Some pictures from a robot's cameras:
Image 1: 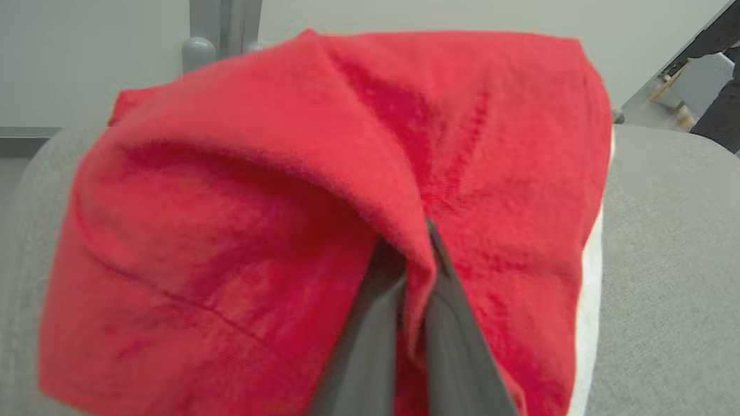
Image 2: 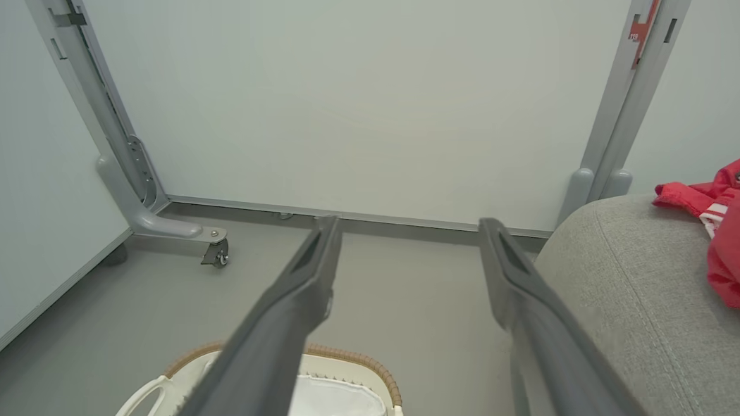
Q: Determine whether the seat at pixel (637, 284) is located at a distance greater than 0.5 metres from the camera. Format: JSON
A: {"answer": false}
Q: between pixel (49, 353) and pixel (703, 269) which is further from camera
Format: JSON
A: {"answer": "pixel (49, 353)"}
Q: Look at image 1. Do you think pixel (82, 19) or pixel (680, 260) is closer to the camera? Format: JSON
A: {"answer": "pixel (680, 260)"}
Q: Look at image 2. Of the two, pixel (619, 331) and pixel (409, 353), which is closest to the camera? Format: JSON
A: {"answer": "pixel (619, 331)"}
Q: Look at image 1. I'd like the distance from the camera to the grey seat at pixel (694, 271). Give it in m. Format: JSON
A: {"answer_m": 0.223}
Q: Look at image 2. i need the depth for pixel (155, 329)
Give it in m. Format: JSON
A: {"answer_m": 0.698}
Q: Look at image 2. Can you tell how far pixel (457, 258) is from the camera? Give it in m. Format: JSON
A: {"answer_m": 0.810}
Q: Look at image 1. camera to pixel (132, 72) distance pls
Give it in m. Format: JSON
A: {"answer_m": 0.483}
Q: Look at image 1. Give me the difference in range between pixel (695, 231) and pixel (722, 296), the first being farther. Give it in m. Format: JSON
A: {"answer_m": 0.047}
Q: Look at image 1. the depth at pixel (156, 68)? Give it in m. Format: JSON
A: {"answer_m": 0.488}
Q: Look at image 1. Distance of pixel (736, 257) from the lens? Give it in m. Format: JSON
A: {"answer_m": 0.250}
